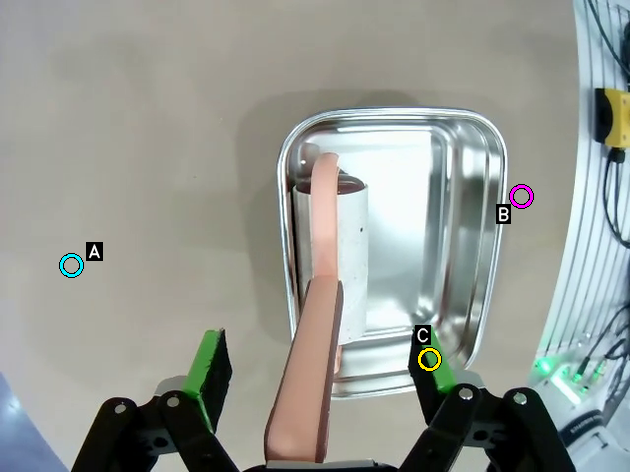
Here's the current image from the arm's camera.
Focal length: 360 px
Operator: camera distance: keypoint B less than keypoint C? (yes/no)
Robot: No.
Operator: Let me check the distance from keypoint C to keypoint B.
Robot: 0.194m.
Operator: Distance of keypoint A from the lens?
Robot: 0.236m.
